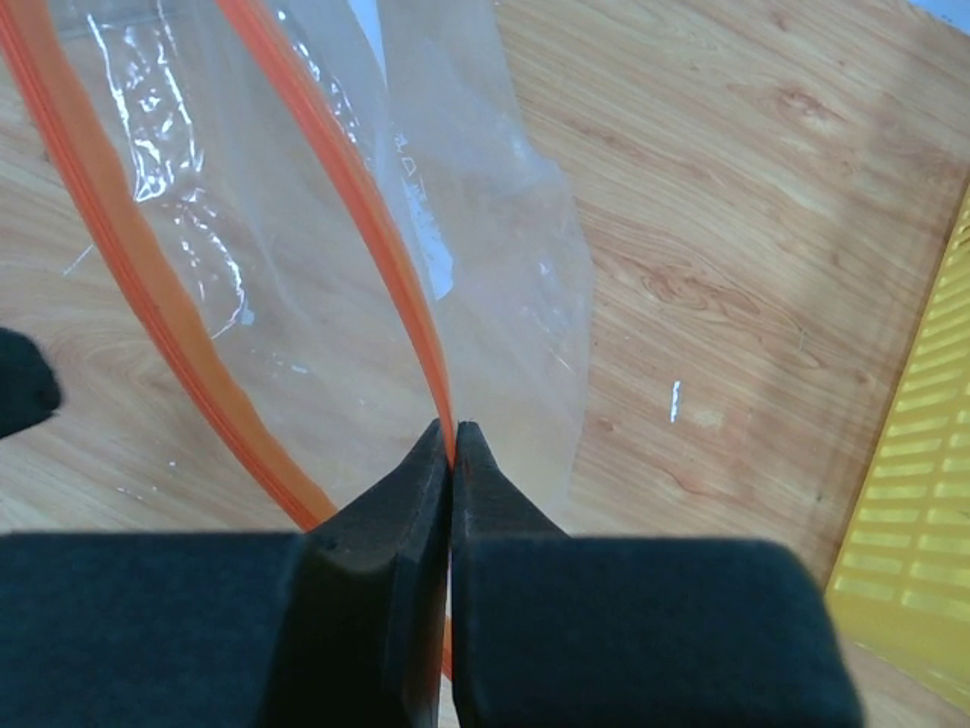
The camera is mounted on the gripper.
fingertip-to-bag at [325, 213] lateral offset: 8.5 centimeters to the left.
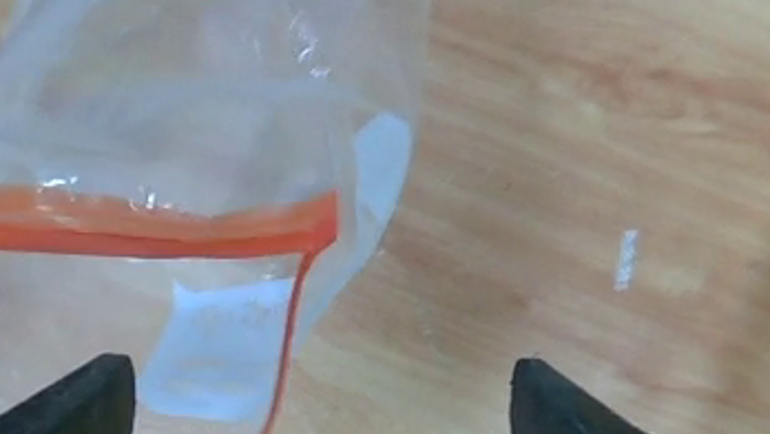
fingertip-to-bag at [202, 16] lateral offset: 6.4 centimeters to the left.
